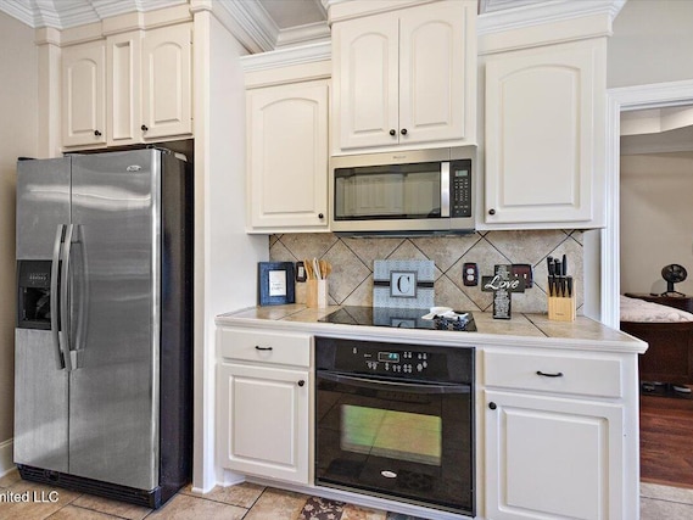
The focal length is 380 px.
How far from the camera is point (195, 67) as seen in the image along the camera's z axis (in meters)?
1.90

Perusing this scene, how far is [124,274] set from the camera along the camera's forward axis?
1753 mm

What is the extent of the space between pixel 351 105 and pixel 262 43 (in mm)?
915

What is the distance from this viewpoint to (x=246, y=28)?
7.15ft

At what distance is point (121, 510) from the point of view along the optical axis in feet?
5.73

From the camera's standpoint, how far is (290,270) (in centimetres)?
242

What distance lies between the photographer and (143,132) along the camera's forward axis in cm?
202

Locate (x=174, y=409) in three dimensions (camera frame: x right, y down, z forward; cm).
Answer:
(-85, 74, 185)

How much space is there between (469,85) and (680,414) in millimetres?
2986

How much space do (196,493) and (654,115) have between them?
5453 mm

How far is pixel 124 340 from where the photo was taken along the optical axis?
1767 millimetres

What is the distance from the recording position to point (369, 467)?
67.2 inches

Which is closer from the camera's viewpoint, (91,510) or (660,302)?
(91,510)

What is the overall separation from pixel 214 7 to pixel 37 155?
134cm

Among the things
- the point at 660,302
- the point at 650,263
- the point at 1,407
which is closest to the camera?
the point at 1,407

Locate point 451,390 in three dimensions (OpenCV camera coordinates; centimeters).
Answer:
(43, 54, 158)

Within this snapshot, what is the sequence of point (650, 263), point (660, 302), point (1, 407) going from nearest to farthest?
1. point (1, 407)
2. point (660, 302)
3. point (650, 263)

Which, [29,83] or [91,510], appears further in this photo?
[29,83]

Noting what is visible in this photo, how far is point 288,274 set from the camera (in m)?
2.41

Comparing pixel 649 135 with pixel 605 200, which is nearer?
pixel 605 200

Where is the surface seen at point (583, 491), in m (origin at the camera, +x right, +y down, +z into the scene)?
(0.90, 0.88, 1.45)

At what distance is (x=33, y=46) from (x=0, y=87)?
33 centimetres

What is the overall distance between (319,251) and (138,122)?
4.07ft
